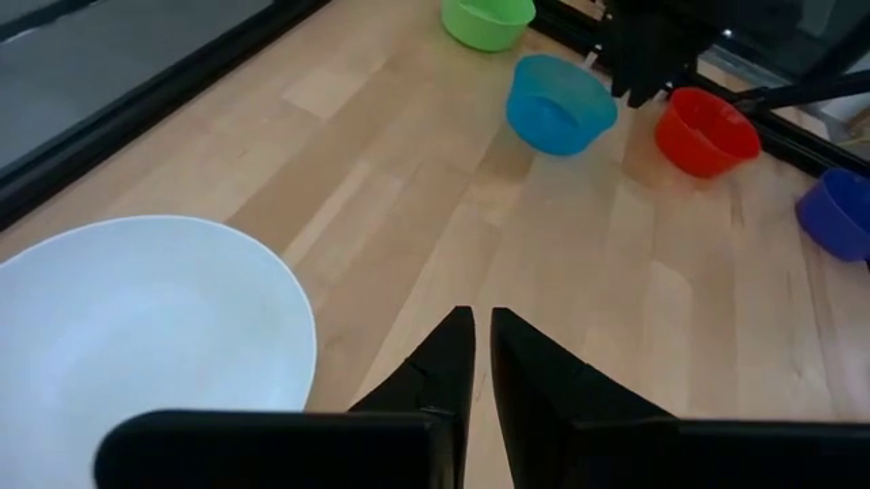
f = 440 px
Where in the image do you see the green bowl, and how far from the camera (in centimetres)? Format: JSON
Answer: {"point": [485, 21], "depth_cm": 50.6}
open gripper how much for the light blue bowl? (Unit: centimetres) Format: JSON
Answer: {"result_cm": 11.3}
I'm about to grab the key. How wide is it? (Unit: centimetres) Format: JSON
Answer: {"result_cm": null}
